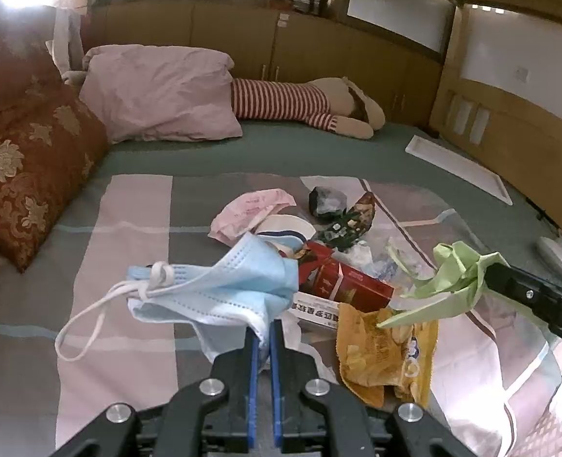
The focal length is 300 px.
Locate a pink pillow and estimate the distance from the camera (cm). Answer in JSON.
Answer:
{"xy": [162, 93], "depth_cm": 72.7}

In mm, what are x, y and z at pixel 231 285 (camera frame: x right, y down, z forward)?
(-21, 24, 123)

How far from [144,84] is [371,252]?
0.734 meters

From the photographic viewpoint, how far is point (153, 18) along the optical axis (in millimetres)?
955

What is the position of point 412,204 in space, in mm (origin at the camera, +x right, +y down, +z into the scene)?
(307, -61, 649)

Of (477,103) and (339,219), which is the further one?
(477,103)

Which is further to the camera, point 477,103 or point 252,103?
point 477,103

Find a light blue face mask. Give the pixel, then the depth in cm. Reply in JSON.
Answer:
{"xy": [220, 285], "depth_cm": 12.1}

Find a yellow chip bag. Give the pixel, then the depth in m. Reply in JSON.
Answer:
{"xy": [381, 351], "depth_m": 0.282}

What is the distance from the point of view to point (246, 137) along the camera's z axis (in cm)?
83.9

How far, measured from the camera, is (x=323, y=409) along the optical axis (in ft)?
0.217

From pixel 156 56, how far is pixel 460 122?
155.7cm

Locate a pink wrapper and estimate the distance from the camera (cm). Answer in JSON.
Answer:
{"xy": [249, 215], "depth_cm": 43.2}

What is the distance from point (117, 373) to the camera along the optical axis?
0.765 ft

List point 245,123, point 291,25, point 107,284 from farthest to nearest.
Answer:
point 291,25 > point 245,123 > point 107,284

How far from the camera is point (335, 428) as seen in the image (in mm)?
58

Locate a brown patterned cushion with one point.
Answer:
[7, 147]

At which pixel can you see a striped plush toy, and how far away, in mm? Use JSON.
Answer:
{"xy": [303, 103], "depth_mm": 1036}

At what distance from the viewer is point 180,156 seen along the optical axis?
26.07 inches

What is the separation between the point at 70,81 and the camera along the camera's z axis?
68.2 cm

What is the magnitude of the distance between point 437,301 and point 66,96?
67.8cm

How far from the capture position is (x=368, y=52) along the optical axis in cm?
131.0

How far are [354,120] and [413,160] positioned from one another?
0.861 ft
